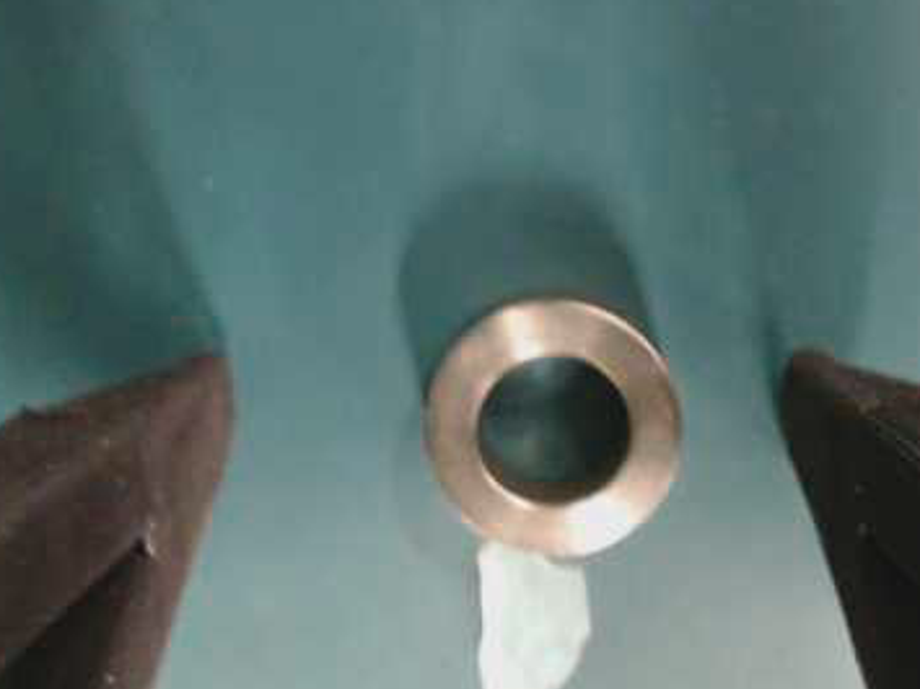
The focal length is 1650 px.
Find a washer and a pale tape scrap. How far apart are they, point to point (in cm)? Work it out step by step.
Washer: at (553, 423), depth ~ 15.1 cm
Pale tape scrap: at (527, 622), depth ~ 15.5 cm
Gap in the image plane ~ 1.9 cm
Depth gap = 15.5 - 15.1 = 0.4 cm
Distance = sqrt(gap in the image plane**2 + depth gap**2) = sqrt(1.9**2 + 0.4**2) = 1.9 cm
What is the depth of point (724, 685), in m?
0.157
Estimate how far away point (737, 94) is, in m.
0.146
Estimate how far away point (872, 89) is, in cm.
14.6
